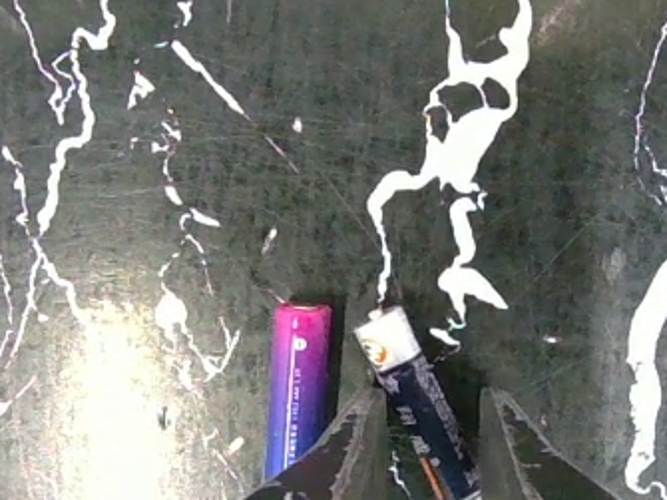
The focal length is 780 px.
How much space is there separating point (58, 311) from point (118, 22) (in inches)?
2.17

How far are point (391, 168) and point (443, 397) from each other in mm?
45

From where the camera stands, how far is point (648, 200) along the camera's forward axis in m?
0.144

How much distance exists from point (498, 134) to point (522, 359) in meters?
0.043

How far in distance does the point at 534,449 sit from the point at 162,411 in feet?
0.260

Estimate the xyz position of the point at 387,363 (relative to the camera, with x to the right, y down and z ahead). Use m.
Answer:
(0.010, 0.021, 0.145)

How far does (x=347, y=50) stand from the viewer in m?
0.148

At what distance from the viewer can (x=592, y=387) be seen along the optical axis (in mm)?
147

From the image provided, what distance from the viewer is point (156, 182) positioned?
153mm

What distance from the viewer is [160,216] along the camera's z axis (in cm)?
15.4

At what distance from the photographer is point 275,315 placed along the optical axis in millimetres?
145

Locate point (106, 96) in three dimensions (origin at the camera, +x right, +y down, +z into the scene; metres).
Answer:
(-0.041, -0.028, 0.153)

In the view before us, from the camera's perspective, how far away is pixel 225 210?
15.2 centimetres

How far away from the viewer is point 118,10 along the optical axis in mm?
152

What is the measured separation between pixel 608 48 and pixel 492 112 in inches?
0.97

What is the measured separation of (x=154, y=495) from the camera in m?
0.157

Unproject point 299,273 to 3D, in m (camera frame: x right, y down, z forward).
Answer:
(-0.006, 0.005, 0.151)

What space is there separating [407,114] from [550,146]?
2.8cm
